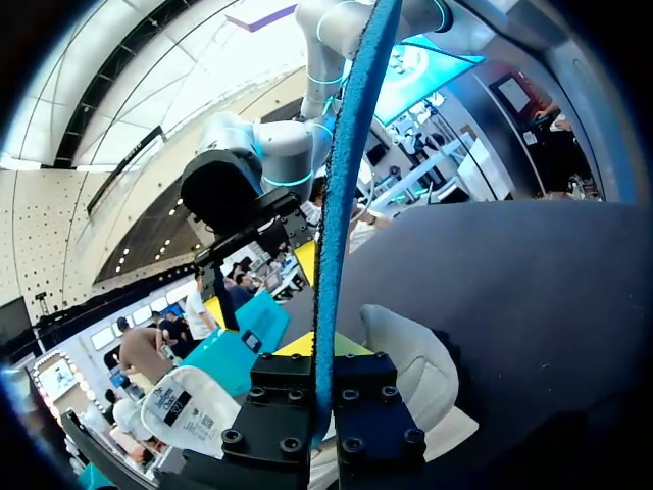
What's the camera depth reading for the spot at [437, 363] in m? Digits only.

0.09

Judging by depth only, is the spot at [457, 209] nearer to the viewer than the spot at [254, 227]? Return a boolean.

False

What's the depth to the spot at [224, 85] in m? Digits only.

3.60

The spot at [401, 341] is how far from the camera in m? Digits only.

0.11

